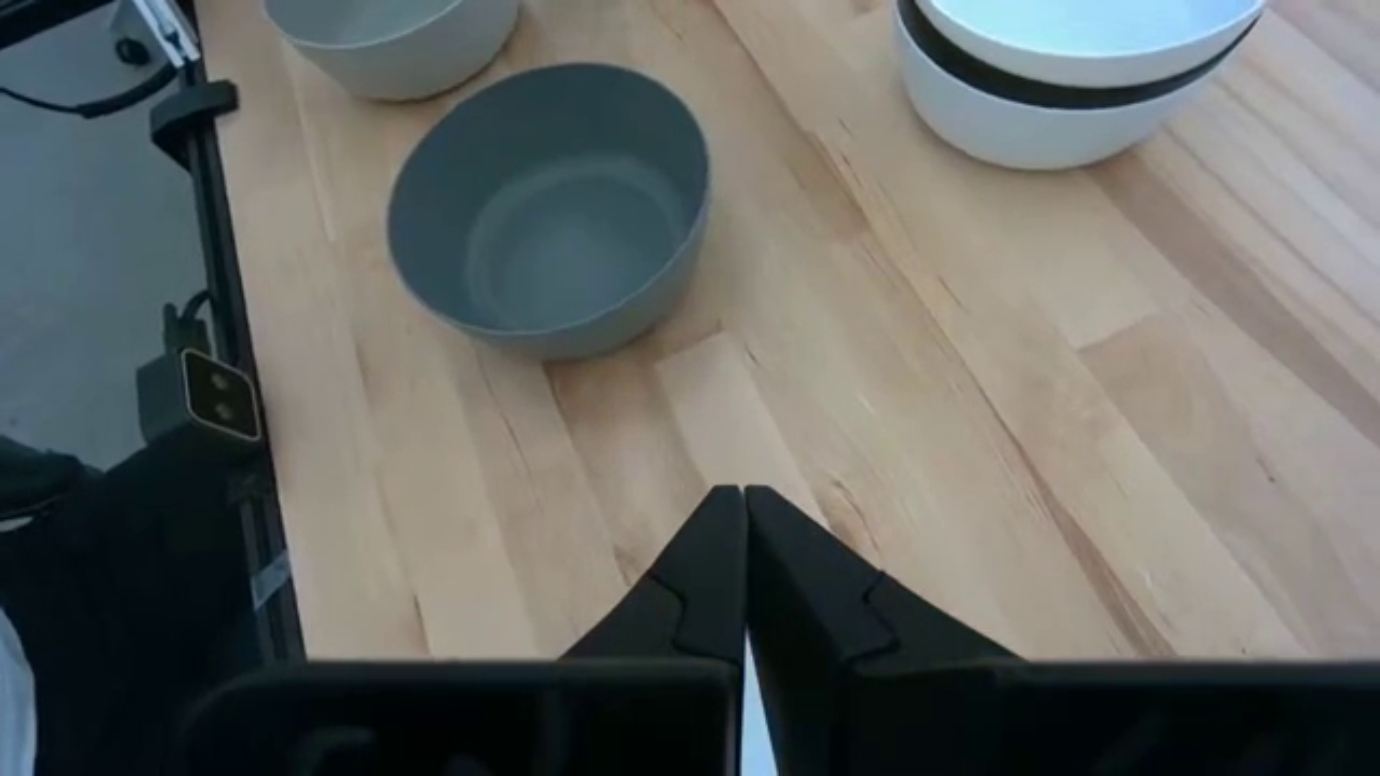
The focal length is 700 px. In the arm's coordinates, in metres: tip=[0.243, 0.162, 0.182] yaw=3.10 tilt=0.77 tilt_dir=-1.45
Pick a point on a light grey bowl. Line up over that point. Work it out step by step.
Light grey bowl: pixel (548, 208)
Where the gripper would land: (786, 620)
Gap right in the image ≈ -0.122 m
Gap up in the image ≈ 0.223 m
Image right, in the arm's axes = (cos(yaw), sin(yaw)) = (cos(3.10), sin(3.10)) = (-0.999, 0.042)
Image up, in the arm's axes = (-sin(yaw), cos(yaw)) = (-0.042, -0.999)
Move = gap right × image right + gap up × image up = -0.122 × (-0.999, 0.042) + 0.223 × (-0.042, -0.999) = (0.113, -0.228) m
Goal = tip + move = (0.243, 0.162) + (0.113, -0.228) = (0.356, -0.066) m
Length of the move = √(0.113² + (-0.228)²) = 0.254 m
Lined up to begin with (within 0.02 m)? 0.254 ≥ 0.02, so no
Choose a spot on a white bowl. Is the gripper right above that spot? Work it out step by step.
White bowl: pixel (1023, 136)
Where the gripper would land: (786, 620)
Gap right in the image ≈ 0.123 m
Gap up in the image ≈ 0.214 m
Image right, in the arm's axes = (cos(yaw), sin(yaw)) = (cos(3.10), sin(3.10)) = (-0.999, 0.042)
Image up, in the arm's axes = (-sin(yaw), cos(yaw)) = (-0.042, -0.999)
Move = gap right × image right + gap up × image up = 0.123 × (-0.999, 0.042) + 0.214 × (-0.042, -0.999) = (-0.132, -0.209) m
Goal = tip + move = (0.243, 0.162) + (-0.132, -0.209) = (0.111, -0.047) m
Length of the move = √((-0.132)² + (-0.209)²) = 0.247 m
Lined up (within 0.02 m)? 0.247 ≥ 0.02, so no
